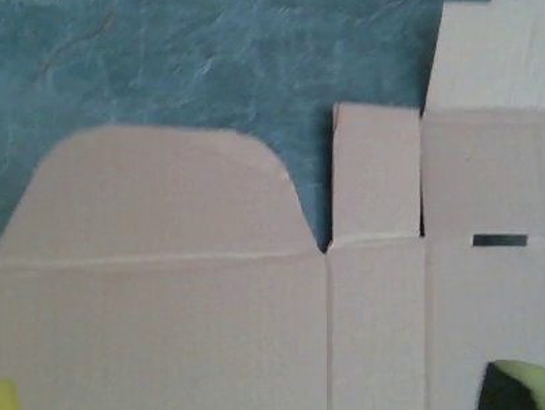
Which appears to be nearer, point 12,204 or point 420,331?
point 12,204

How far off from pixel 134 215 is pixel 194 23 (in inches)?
2.33

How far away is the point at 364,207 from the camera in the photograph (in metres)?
0.18

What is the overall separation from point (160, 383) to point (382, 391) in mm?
81

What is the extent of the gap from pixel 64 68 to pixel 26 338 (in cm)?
7.1

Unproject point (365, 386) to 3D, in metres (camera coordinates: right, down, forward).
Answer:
(0.031, 0.061, 0.184)

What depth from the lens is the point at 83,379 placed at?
0.458ft

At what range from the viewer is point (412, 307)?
195 millimetres

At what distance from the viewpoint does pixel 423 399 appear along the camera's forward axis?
0.20 metres

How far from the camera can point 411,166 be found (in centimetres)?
19.6

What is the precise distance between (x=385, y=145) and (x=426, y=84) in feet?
0.10

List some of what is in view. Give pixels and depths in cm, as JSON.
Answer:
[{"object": "card panels", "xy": [153, 369], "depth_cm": 14.9}]

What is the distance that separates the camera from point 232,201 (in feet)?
0.53

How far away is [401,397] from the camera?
19.2 centimetres

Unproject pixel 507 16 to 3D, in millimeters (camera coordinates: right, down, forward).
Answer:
(96, -77, 221)

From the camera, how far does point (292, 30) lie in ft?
0.56

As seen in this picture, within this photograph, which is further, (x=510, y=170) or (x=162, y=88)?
(x=510, y=170)

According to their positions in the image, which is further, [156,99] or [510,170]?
[510,170]
